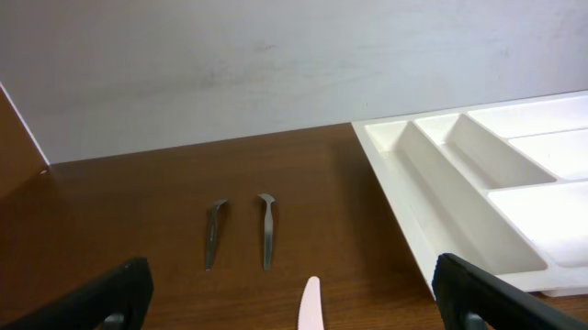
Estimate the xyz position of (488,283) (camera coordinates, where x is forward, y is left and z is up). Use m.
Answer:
(0.071, -0.047, -0.029)

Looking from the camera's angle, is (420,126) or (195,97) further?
(195,97)

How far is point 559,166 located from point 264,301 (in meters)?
0.424

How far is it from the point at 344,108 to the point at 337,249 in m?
0.356

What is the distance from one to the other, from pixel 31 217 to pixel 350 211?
1.635ft

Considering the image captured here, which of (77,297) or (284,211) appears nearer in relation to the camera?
(77,297)

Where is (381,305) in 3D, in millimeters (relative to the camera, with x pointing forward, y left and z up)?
(261, -76, -123)

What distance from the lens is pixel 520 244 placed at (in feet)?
0.829

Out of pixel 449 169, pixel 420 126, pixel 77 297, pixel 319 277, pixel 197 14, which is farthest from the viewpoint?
pixel 197 14

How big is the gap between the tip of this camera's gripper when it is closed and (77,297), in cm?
5.6

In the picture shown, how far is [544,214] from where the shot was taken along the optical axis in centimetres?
30.6

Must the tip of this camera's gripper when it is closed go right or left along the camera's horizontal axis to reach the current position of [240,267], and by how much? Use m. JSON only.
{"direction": "left", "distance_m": 0.058}

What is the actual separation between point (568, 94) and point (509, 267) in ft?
1.258

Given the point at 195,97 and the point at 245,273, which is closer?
the point at 245,273

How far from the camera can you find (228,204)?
42.5cm

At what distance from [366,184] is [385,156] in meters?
0.087

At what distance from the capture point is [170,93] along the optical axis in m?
0.584

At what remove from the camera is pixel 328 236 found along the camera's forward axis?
34.5cm

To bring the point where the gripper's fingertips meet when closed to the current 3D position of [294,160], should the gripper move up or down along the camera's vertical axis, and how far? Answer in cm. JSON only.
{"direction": "up", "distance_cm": 4.2}

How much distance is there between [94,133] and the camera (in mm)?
619

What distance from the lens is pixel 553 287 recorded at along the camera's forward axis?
209 millimetres

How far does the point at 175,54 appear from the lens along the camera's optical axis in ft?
1.807

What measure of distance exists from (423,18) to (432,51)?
63 millimetres

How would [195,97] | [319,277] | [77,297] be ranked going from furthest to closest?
[195,97], [319,277], [77,297]

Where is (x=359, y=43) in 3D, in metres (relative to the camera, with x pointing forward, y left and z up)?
(0.550, -0.119, 0.227)

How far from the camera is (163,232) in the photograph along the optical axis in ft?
1.287

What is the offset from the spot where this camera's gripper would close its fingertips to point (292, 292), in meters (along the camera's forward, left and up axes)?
(0.190, 0.002, -0.088)
